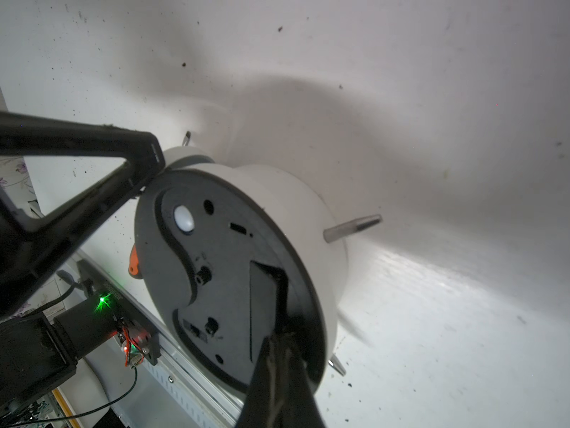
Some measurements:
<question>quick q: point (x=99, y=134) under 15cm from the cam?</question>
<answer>yep</answer>
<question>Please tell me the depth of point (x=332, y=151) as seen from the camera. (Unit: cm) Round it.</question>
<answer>12cm</answer>
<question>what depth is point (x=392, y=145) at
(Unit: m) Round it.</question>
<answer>0.10m</answer>
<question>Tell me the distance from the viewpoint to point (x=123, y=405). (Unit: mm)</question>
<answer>566mm</answer>
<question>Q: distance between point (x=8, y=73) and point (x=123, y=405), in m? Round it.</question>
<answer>0.66m</answer>
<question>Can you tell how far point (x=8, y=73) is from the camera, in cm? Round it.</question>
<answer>30cm</answer>
